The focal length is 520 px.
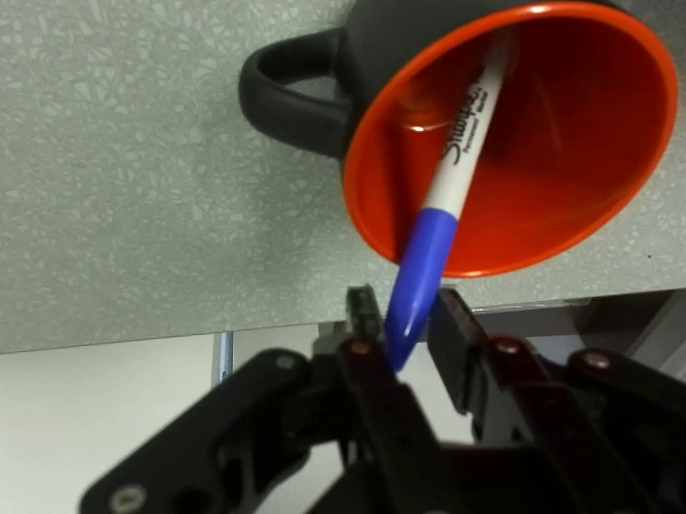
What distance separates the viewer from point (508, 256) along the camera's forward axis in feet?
0.585

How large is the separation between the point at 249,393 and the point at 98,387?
594 mm

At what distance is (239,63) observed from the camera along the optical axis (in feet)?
0.668

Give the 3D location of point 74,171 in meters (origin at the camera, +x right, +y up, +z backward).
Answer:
(-0.121, 0.039, -0.228)

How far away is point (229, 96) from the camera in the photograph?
21.3cm

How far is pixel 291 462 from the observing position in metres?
0.120

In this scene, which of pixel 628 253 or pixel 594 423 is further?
pixel 628 253

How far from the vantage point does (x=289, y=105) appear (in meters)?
0.145

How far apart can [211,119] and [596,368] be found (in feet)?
0.560

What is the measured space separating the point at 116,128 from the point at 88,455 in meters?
0.476

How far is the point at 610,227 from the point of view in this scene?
29.0 centimetres

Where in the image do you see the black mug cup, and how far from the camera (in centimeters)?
(559, 142), 17.8 centimeters

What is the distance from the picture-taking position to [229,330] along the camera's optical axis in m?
0.321

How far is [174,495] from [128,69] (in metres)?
0.172

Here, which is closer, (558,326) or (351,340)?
(351,340)

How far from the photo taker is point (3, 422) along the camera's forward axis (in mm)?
569

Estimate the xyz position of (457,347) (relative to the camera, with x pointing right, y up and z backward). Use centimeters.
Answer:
(3.1, -2.5, -14.5)

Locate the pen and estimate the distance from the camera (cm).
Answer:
(450, 190), 16.0 cm

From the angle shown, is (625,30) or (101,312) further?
(101,312)
